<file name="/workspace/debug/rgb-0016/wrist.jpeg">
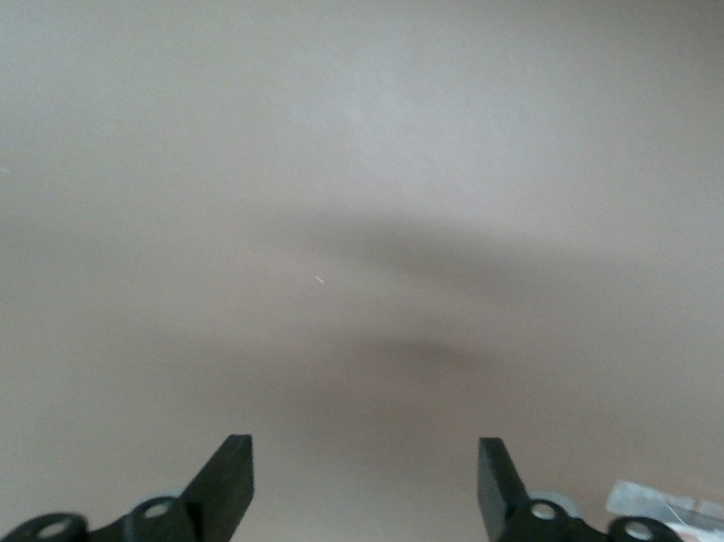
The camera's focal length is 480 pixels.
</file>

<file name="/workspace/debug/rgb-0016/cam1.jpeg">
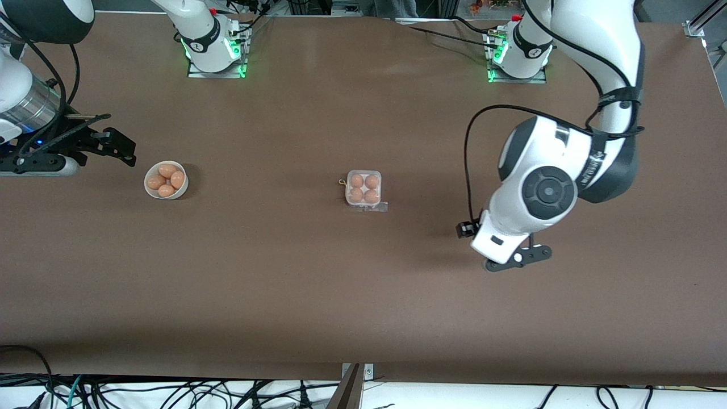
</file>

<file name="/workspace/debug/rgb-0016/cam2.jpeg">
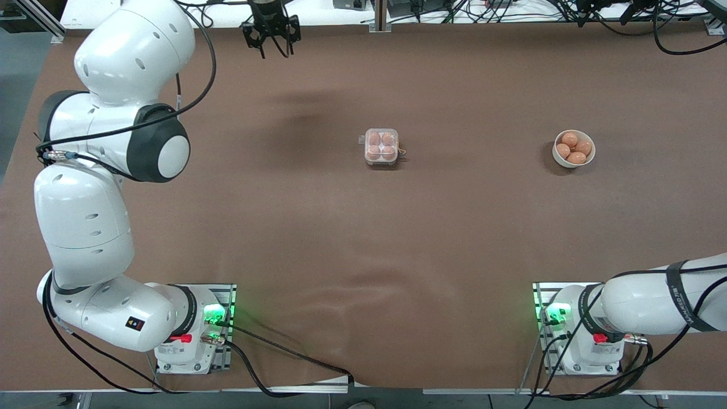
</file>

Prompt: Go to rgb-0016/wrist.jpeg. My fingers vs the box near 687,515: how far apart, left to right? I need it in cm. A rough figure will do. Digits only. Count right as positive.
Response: 26

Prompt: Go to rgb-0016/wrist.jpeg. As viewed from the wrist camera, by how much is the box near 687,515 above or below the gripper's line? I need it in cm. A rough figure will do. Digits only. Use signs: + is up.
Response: -16

